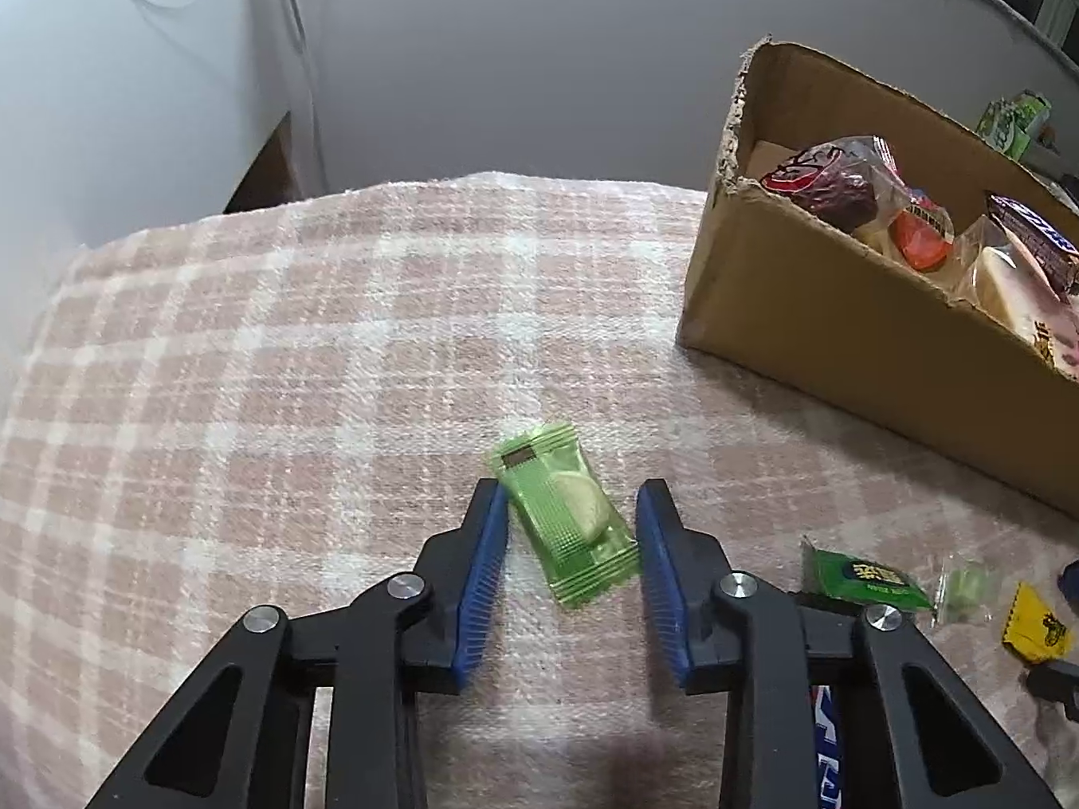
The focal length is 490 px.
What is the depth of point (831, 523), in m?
0.127
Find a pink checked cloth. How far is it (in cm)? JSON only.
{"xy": [264, 395], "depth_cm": 13.5}
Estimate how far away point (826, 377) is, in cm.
13.8
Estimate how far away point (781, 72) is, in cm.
20.3
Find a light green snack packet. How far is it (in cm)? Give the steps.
Pixel: (570, 524)
Edge pixels: (525, 532), (605, 492)
Span in the image = sqrt((605 - 525)**2 + (532 - 492)**2) = 89 px
Physical span ~ 2.3 cm
Depth = focal length * physical span / span in the image = 490 * 2.3 / 89 = 12.7 cm
